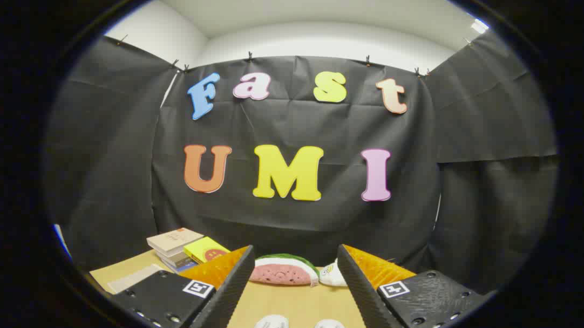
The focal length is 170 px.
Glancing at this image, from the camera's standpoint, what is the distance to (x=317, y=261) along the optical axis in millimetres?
801

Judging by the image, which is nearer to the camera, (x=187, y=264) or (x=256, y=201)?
(x=187, y=264)

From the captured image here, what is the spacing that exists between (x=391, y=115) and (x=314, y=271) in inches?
38.27

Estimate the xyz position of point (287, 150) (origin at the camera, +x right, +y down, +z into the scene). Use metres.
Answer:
(-0.021, -0.078, 0.887)

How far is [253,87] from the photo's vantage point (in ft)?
3.114

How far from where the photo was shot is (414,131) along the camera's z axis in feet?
2.602

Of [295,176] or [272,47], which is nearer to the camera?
[295,176]

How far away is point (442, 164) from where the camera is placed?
717 millimetres

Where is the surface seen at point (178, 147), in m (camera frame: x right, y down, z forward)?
(-0.732, -0.132, 0.944)

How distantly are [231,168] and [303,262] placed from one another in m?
0.654

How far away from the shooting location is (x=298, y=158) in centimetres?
87.7

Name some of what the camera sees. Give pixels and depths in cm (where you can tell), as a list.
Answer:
- watermelon-slice toy (282, 270): 52.5 cm
- table (297, 301)

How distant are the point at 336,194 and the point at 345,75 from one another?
80.2 centimetres

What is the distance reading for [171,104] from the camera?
0.959m

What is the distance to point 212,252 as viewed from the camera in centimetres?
60.5

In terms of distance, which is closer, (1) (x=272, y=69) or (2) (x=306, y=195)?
(2) (x=306, y=195)

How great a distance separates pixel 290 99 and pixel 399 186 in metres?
0.815

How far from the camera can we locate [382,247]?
0.760m
